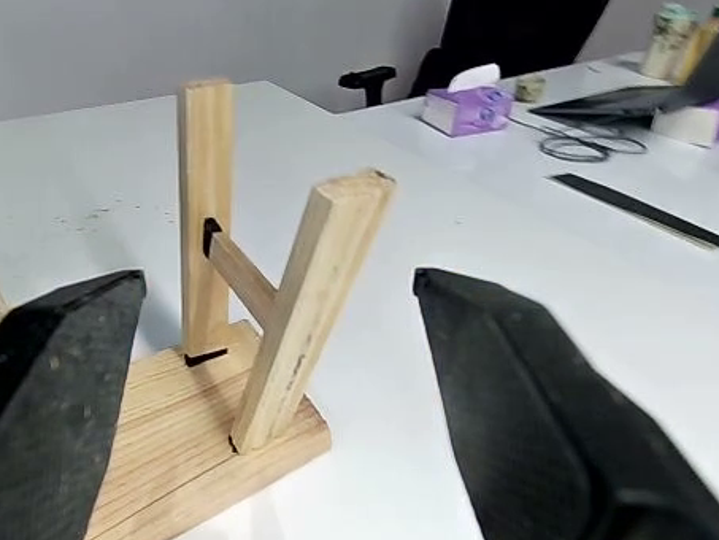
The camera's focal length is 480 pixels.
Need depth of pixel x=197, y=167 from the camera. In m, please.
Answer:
0.276 m
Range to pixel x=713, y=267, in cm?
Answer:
58.6 cm
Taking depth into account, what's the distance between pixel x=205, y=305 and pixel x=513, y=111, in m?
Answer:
0.792 m
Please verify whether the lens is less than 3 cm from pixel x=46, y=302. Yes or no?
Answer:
no
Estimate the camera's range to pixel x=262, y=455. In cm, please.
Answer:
32.1 cm
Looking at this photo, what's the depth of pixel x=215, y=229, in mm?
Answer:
303 mm
